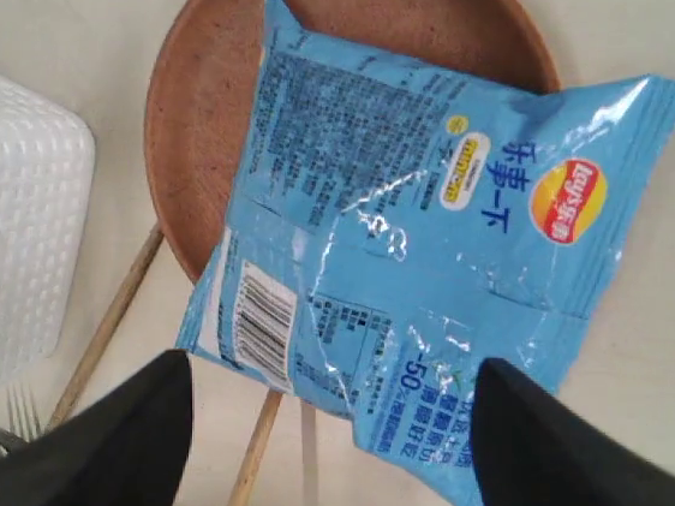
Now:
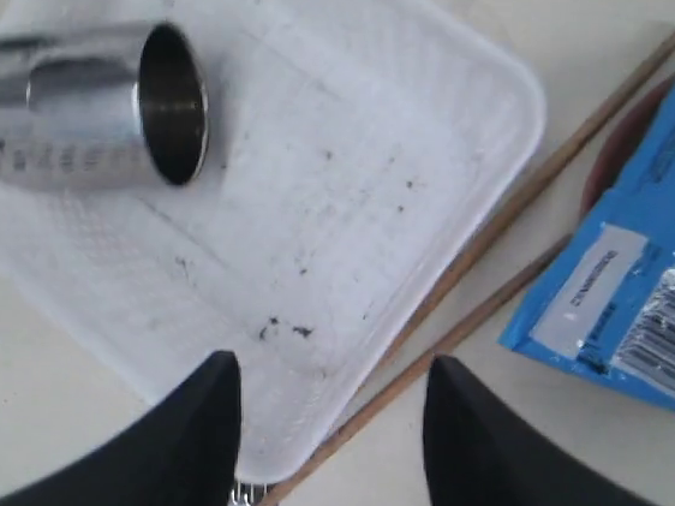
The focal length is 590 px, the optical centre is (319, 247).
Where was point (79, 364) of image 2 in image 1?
out of view
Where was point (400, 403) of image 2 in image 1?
[100, 376]
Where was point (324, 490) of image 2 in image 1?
hidden
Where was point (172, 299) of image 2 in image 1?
out of view
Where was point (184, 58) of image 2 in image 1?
out of view
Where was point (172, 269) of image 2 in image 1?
out of view
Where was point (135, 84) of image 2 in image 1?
out of view
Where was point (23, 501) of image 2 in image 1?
on the gripper
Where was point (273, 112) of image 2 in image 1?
out of view
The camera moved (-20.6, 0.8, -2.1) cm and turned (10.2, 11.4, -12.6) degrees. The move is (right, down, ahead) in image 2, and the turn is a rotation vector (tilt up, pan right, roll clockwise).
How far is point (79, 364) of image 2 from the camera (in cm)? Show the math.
Match in image 1: out of view, so can't triangulate
Depth by eye ≈ 29.8 cm
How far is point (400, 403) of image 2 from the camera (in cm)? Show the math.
Match in image 1: (100, 376)
Lens distortion: small
Without the rotation = (100, 376) rotated by (-10.2, -11.4, 12.6) degrees = (-103, 437)
Disparity in x = -103 − 400 = -503 px
Pixels from centre = -103 − 319 = -422 px
Depth = (focal length × move right − pixels from centre × move ahead) / disparity = (590 × (-20.6) − (-422) × (-2.1)) / (-503) = (-12154 − 886.2) / (-503) = -13040.2 / (-503) = 25.9 cm
